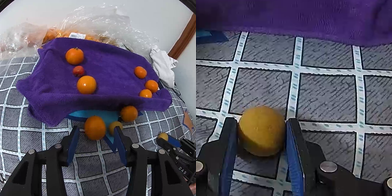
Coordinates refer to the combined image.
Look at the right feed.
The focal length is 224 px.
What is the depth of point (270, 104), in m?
0.137
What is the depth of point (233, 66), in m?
0.158
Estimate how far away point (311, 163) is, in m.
0.082
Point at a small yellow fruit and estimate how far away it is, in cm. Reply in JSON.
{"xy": [262, 130], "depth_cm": 10.8}
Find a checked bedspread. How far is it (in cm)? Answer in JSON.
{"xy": [384, 111], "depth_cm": 12.1}
